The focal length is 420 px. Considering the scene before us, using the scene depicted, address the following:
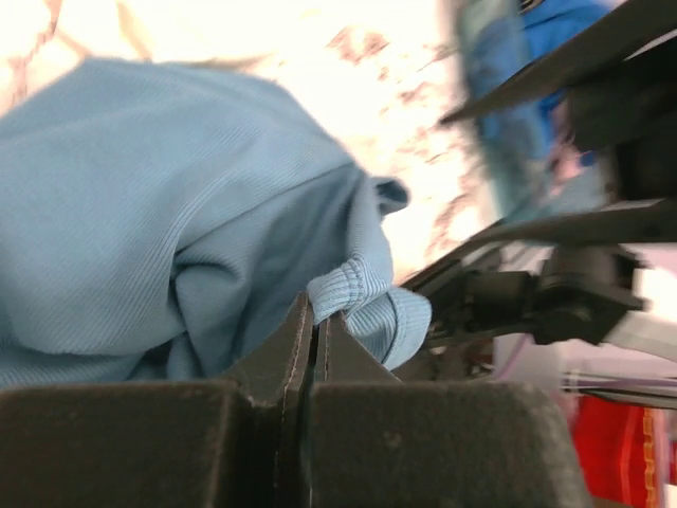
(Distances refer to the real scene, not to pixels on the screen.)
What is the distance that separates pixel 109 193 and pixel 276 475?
0.131 metres

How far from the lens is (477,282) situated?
0.425 meters

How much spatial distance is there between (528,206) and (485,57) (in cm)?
19.5

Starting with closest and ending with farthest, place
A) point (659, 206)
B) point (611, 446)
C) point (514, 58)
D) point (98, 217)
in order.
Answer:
1. point (98, 217)
2. point (659, 206)
3. point (514, 58)
4. point (611, 446)

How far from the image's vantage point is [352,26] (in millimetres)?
330

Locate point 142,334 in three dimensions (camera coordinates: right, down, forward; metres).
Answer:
(-0.074, 0.028, 0.152)

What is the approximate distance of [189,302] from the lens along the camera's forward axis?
0.162 m

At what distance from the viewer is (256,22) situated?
0.213 meters

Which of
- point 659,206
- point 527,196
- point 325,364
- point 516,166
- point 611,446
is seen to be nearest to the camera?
point 325,364

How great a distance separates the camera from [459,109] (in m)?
0.217

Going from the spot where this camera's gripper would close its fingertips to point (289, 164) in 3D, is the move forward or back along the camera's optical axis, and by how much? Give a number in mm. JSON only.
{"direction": "forward", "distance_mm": 32}

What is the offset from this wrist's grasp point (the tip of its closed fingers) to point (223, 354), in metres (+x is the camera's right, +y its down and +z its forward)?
(-0.043, 0.021, 0.025)

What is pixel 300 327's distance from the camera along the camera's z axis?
113mm

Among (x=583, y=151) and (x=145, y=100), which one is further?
(x=583, y=151)

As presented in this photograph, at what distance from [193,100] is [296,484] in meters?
0.158

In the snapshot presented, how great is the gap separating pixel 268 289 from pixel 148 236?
0.050m

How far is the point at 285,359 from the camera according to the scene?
0.092 m

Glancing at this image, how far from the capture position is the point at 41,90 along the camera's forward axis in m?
0.159

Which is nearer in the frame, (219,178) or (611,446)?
(219,178)

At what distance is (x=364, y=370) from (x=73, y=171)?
132 millimetres

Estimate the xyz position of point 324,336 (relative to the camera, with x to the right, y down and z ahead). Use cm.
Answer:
(-0.4, 2.0, 10.8)

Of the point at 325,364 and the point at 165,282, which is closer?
the point at 325,364

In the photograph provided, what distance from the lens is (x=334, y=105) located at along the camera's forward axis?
309 millimetres

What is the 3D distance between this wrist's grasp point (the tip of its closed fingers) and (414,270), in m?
0.237

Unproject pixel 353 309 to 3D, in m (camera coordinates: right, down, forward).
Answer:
(0.004, 0.016, 0.131)

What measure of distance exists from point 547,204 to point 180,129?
0.506m

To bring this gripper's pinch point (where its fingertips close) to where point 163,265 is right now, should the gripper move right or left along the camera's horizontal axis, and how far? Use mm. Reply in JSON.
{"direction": "left", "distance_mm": 59}
